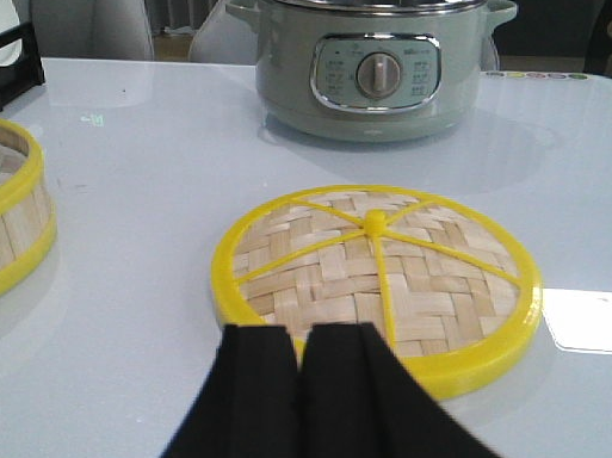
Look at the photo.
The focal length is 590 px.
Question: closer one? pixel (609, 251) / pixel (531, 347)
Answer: pixel (531, 347)

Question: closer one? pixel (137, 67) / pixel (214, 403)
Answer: pixel (214, 403)

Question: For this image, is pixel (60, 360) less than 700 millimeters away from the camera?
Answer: Yes

